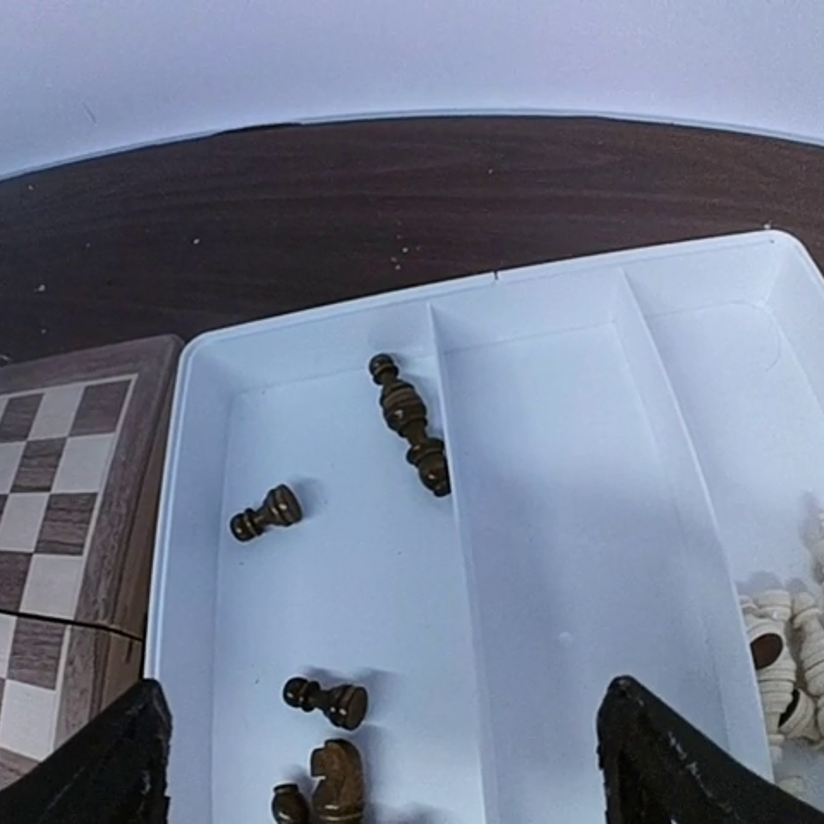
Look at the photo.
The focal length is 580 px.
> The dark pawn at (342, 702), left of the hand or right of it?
left
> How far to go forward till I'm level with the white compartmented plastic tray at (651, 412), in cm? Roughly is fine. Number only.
13
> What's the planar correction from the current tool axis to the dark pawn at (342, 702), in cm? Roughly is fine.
left 1, down 7
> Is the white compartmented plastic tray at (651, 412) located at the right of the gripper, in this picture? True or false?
True.
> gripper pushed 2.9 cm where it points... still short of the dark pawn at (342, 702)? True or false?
True.
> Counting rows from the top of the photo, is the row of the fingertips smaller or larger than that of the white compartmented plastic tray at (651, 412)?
Larger.
